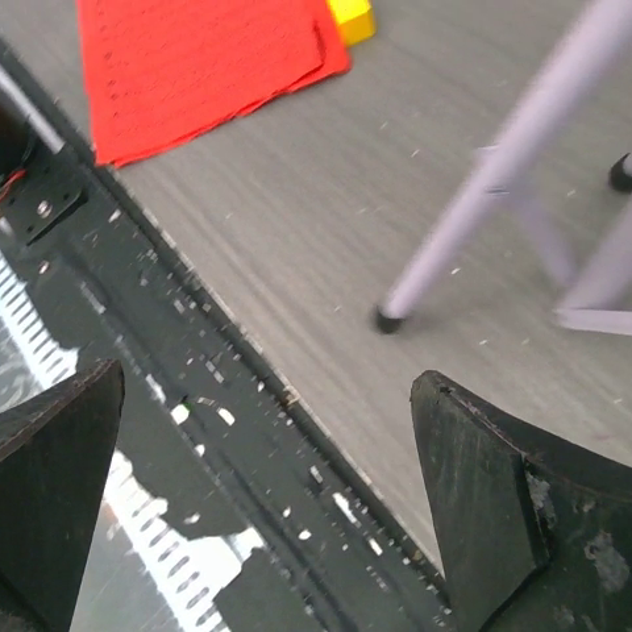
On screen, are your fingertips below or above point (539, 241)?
In the picture, the fingertips are below point (539, 241).
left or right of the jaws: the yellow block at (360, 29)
The answer is right.
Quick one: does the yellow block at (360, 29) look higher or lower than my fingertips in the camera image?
The yellow block at (360, 29) is higher in the camera image.
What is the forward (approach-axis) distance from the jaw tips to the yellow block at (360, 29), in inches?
Estimated 14.5 in.
